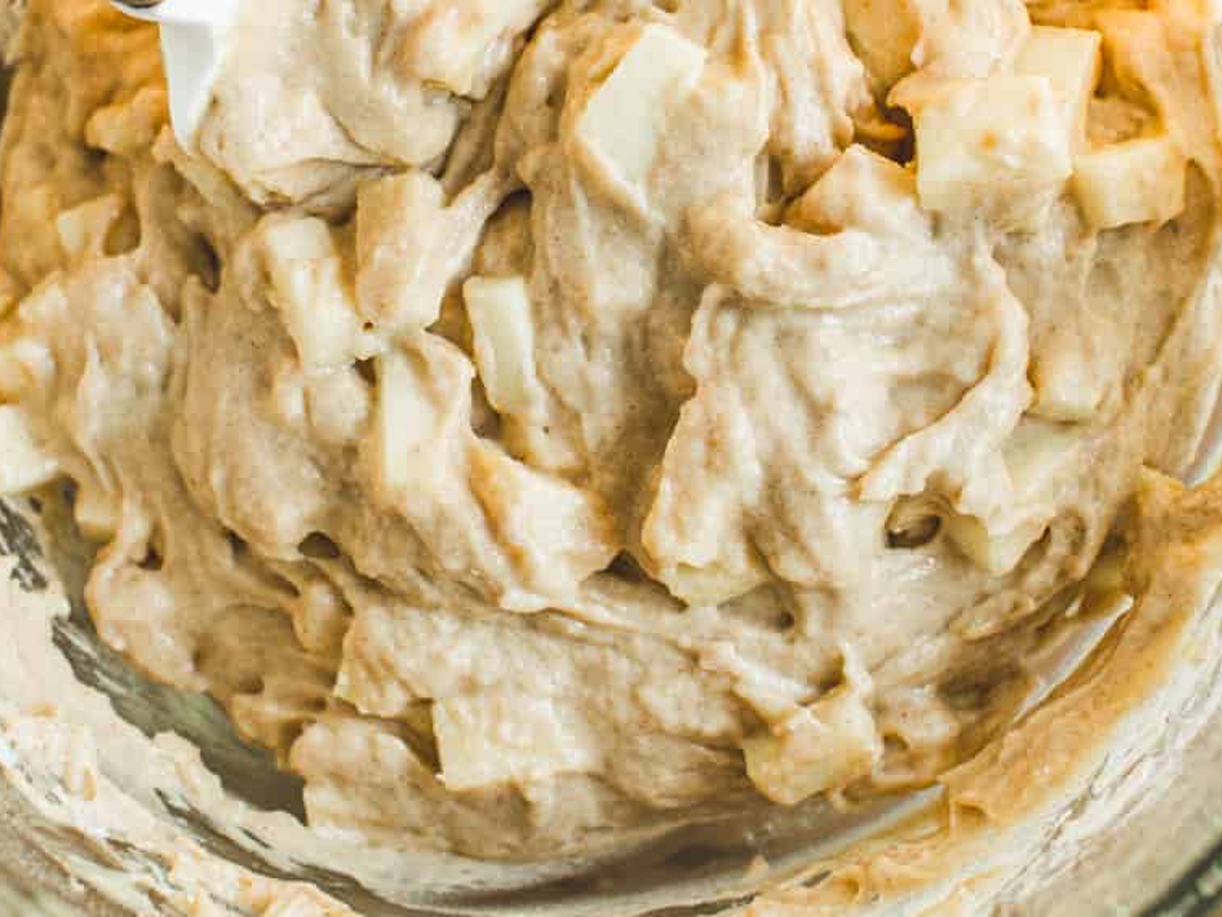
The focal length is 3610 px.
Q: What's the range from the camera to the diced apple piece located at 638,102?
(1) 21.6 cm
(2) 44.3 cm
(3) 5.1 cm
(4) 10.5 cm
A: (2) 44.3 cm
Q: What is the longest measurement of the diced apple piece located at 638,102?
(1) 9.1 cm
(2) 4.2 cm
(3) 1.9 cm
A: (3) 1.9 cm
